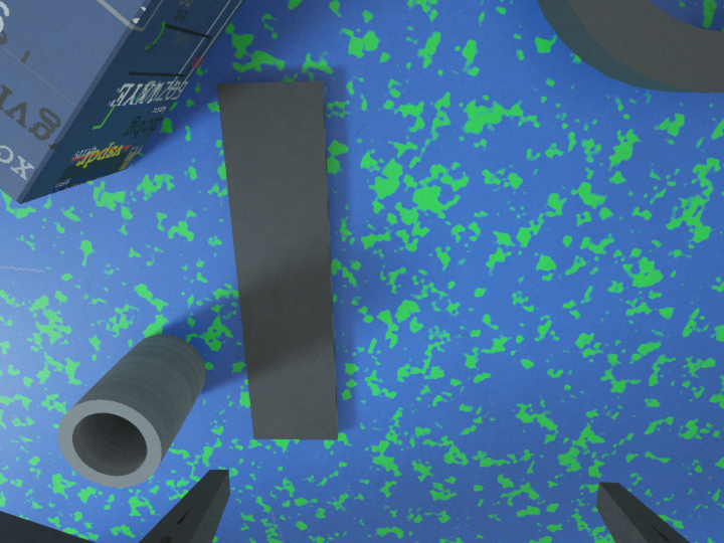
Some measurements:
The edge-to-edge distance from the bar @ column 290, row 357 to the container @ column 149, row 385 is 17 millimeters.
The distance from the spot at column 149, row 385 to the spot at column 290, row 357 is 50 millimeters.
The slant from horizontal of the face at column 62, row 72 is 0 degrees.
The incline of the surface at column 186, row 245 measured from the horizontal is 0 degrees.
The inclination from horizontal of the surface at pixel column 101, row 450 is 90 degrees.
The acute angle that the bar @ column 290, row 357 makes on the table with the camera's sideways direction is 89 degrees.
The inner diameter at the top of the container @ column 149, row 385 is 23 millimeters.
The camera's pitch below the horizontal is 71 degrees.
